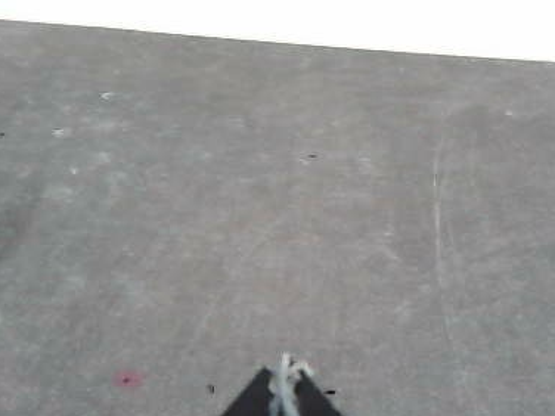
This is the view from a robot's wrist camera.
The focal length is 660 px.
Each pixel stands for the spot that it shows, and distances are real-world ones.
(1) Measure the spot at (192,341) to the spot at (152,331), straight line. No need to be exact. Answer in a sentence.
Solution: Between the spot at (192,341) and the spot at (152,331), the distance is 20 millimeters.
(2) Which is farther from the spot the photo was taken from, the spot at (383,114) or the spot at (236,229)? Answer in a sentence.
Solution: Of the spot at (383,114) and the spot at (236,229), the one sitting further away is the spot at (383,114).
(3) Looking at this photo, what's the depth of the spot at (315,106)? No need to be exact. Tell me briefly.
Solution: The depth of the spot at (315,106) is 585 millimeters.
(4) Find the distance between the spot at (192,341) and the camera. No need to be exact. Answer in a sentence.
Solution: Looking through the camera, the spot at (192,341) is about 311 millimeters away.
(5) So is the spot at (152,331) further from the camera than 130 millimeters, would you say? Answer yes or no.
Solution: Yes.
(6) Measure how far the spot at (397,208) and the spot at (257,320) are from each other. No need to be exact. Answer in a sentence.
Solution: The direct distance between the spot at (397,208) and the spot at (257,320) works out to 152 millimeters.
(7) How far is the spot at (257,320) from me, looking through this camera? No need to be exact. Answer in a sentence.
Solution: In camera coordinates, the spot at (257,320) has a depth of 328 millimeters.
